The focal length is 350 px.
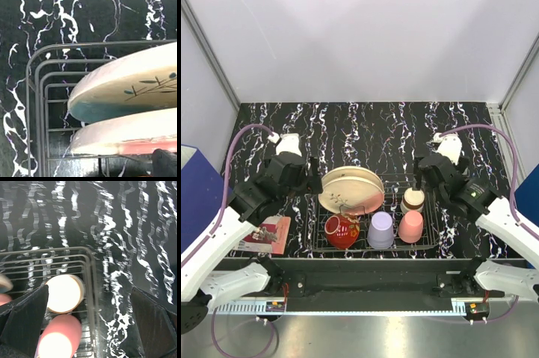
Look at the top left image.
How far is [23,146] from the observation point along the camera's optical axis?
0.37 meters

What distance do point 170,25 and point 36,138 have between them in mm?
202

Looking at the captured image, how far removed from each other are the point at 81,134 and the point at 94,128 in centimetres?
1.6

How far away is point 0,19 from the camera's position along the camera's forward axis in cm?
38.0

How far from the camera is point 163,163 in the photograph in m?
0.14

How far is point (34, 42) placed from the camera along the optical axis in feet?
1.26

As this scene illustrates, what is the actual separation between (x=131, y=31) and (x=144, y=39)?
18mm

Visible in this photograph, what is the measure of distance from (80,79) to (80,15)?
0.239ft

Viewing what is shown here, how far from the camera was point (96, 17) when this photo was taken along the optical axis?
40.0 centimetres

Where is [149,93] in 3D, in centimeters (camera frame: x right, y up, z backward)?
(4.7, -0.4, -27.5)

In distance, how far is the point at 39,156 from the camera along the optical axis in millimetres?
365

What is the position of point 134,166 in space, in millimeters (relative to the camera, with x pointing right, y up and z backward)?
(51, -88, -386)

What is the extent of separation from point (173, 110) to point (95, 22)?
0.722ft

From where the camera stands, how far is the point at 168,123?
0.650 ft

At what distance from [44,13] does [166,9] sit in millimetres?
143

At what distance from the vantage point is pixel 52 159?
0.37m

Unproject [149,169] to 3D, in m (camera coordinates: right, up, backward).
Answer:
(0.067, -0.091, -0.388)

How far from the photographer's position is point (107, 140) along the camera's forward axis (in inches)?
8.62
